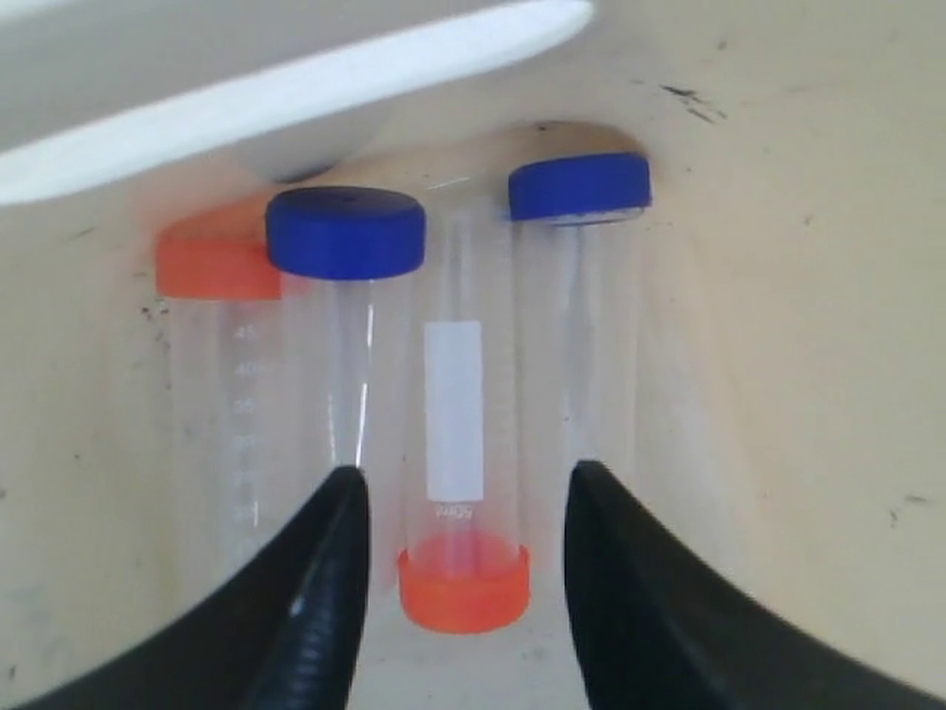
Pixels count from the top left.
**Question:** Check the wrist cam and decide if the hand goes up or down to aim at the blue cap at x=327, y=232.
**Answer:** up

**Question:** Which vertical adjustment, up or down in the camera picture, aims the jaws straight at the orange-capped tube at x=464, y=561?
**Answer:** down

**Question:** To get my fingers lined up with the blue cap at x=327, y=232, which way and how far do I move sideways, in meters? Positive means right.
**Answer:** -0.028

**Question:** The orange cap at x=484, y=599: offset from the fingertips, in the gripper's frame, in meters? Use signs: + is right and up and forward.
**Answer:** (0.004, -0.057, 0.046)

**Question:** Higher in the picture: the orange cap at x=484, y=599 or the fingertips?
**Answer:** the fingertips

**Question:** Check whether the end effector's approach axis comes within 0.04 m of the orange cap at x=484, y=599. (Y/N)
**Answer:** N

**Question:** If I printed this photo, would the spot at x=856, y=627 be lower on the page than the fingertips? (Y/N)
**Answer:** Y

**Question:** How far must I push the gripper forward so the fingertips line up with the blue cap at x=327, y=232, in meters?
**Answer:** 0.045

